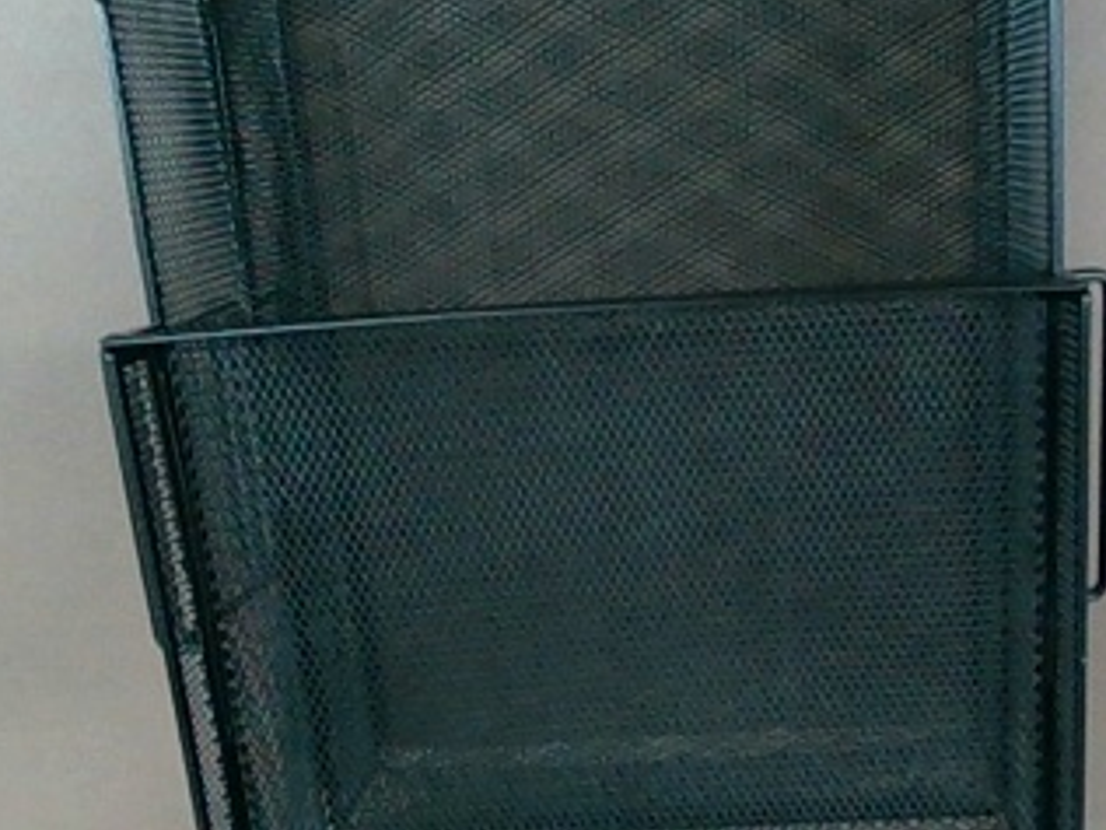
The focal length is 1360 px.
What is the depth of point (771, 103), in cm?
46.5
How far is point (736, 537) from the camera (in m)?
0.502
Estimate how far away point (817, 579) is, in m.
0.506
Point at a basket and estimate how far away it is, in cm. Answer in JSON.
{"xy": [624, 646], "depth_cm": 51.5}
